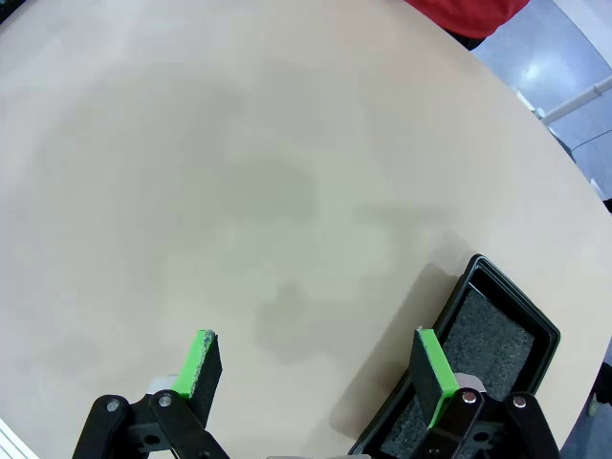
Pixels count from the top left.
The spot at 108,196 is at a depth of 23.8cm.
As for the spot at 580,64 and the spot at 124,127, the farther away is the spot at 580,64.
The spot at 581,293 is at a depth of 30.2cm.
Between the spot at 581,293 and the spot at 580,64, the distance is 182.9cm.
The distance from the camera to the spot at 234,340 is 24.0cm.
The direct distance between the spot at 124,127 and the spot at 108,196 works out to 6.0cm.
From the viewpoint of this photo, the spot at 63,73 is 24.3cm away.
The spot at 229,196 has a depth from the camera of 25.5cm.
